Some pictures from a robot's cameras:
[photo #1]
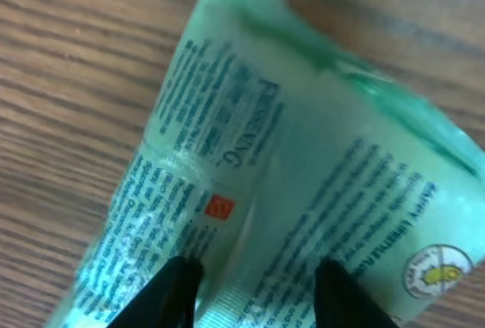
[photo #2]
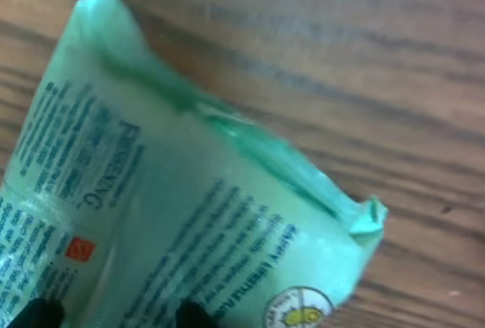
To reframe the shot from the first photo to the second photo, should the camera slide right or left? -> Right
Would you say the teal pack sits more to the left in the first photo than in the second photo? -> No
